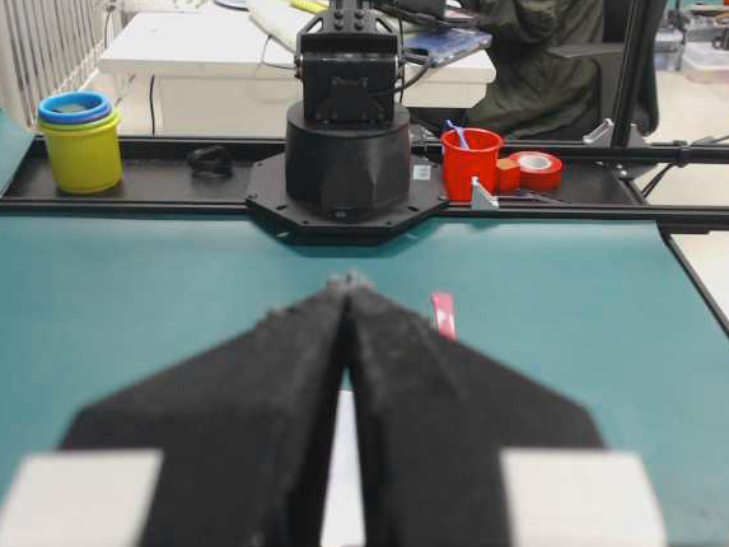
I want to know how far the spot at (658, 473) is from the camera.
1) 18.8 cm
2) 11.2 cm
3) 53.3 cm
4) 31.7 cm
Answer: 3
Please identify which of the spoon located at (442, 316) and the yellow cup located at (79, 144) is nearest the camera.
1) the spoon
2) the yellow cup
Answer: 1
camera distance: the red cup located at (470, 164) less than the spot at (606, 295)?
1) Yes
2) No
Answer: 2
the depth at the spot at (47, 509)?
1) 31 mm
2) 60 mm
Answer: 2
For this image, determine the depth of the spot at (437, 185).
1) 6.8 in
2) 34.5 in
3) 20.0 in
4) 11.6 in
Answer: 2
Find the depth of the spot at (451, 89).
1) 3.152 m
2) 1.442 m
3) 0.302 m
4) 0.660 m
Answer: 2
